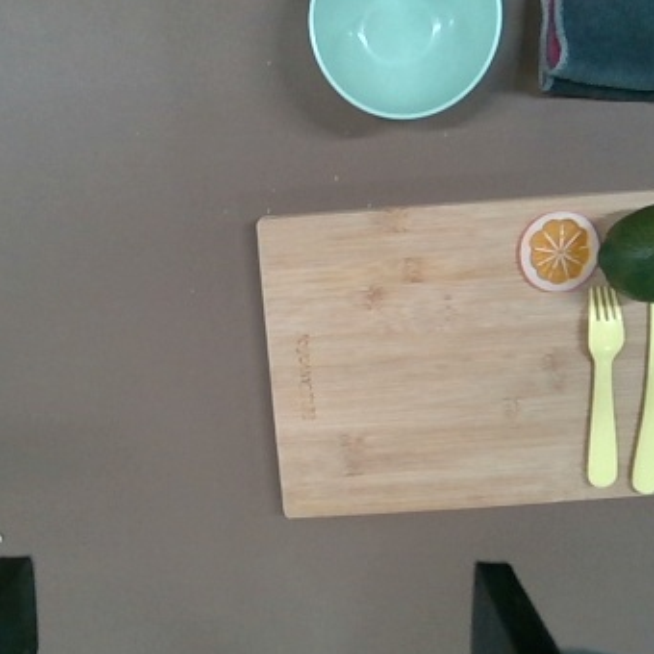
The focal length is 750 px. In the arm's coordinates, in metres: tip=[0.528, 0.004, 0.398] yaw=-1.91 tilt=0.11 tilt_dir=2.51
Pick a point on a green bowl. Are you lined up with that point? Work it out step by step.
Green bowl: at (406, 2)
Spot straight below the gripper: (306, 275)
Offset right in the image ≈ 0.070 m
Offset up in the image ≈ 0.185 m
Image right, in the arm's axes = (cos(yaw), sin(yaw)) = (cos(-1.91), sin(-1.91)) = (-0.333, -0.943)
Image up, in the arm's axes = (-sin(yaw), cos(yaw)) = (0.943, -0.333)
Move = offset right * image right + offset up * image up = 0.070 * (-0.333, -0.943) + 0.185 * (0.943, -0.333) = (0.151, -0.128) m
Goal = tip + move = (0.528, 0.004) + (0.151, -0.128) = (0.679, -0.124) m
Length of the move = sqrt(0.151^2 + (-0.128)^2) = 0.198 m
Lined up (within 0.02 m)? 0.198 >= 0.02, so no
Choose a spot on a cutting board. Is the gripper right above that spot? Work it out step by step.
Cutting board: at (431, 377)
Spot straight below the gripper: (306, 275)
Offset right in the image ≈ 0.093 m
Offset up in the image ≈ -0.080 m
Image right, in the arm's axes = (cos(yaw), sin(yaw)) = (cos(-1.91), sin(-1.91)) = (-0.333, -0.943)
Image up, in the arm's axes = (-sin(yaw), cos(yaw)) = (0.943, -0.333)
Move = offset right * image right + offset up * image up = 0.093 * (-0.333, -0.943) + (-0.080) * (0.943, -0.333) = (-0.106, -0.061) m
Goal = tip + move = (0.528, 0.004) + (-0.106, -0.061) = (0.422, -0.057) m
Length of the move = sqrt((-0.106)^2 + (-0.061)^2) = 0.122 m
Lined up (within 0.02 m)? 0.122 >= 0.02, so no
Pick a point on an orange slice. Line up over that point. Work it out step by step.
Orange slice: at (560, 239)
Spot straight below the gripper: (306, 275)
Offset right in the image ≈ 0.181 m
Offset up in the image ≈ 0.025 m
Image right, in the arm's axes = (cos(yaw), sin(yaw)) = (cos(-1.91), sin(-1.91)) = (-0.333, -0.943)
Image up, in the arm's axes = (-sin(yaw), cos(yaw)) = (0.943, -0.333)
Move = offset right * image right + offset up * image up = 0.181 * (-0.333, -0.943) + 0.025 * (0.943, -0.333) = (-0.037, -0.179) m
Goal = tip + move = (0.528, 0.004) + (-0.037, -0.179) = (0.491, -0.175) m
Length of the move = sqrt((-0.037)^2 + (-0.179)^2) = 0.183 m
Lined up to begin with (within 0.02 m)? 0.183 >= 0.02, so no
